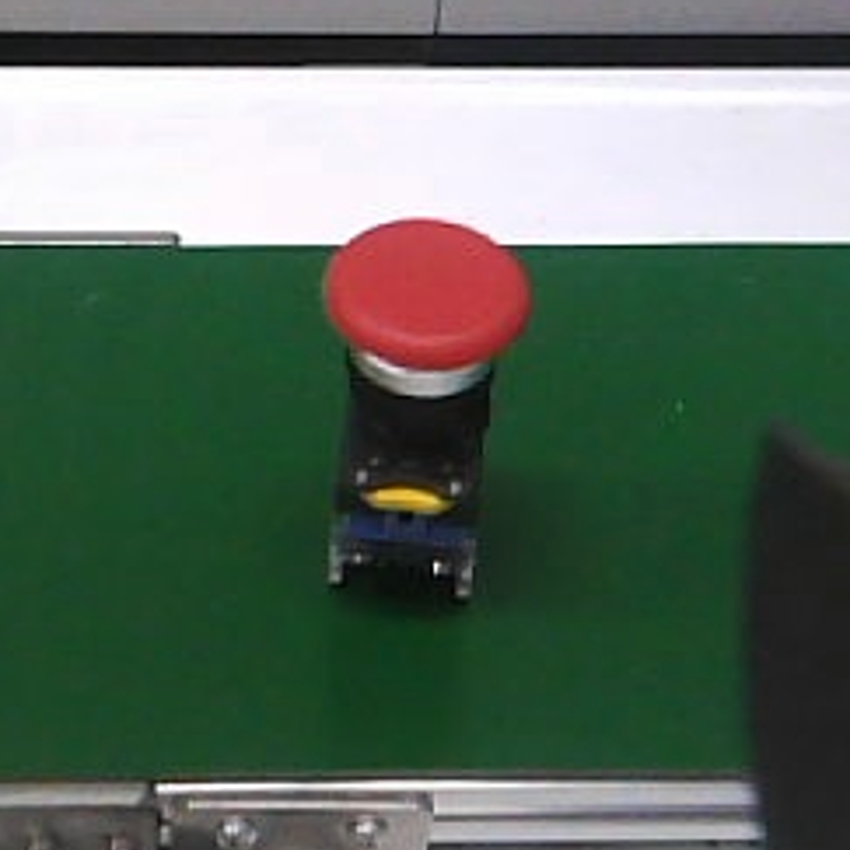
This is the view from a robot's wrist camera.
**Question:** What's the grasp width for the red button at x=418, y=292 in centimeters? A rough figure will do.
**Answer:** roughly 4 centimeters

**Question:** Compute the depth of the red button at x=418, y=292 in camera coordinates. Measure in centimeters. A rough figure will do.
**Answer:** roughly 32 centimeters

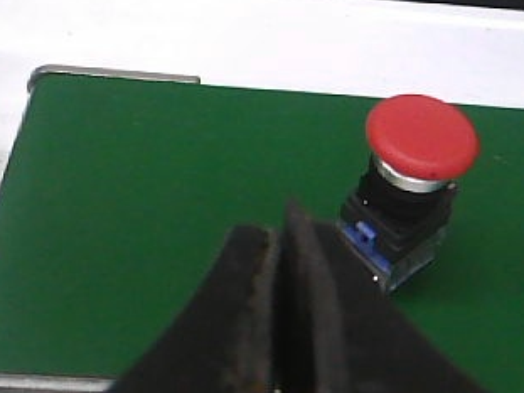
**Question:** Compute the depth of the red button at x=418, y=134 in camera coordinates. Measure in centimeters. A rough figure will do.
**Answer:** roughly 28 centimeters

